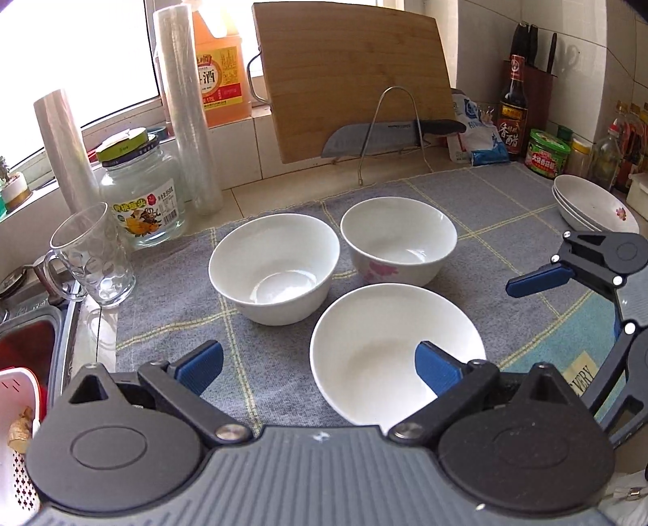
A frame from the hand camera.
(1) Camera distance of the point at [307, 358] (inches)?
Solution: ~9.0 in
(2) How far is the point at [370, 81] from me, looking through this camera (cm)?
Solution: ~39.3 cm
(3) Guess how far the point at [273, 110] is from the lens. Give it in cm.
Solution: ~35.7 cm
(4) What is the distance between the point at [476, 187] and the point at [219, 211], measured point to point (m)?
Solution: ~0.407 m
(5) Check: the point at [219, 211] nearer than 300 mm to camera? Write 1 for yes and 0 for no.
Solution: 0
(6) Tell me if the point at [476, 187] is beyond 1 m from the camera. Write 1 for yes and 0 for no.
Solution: 0
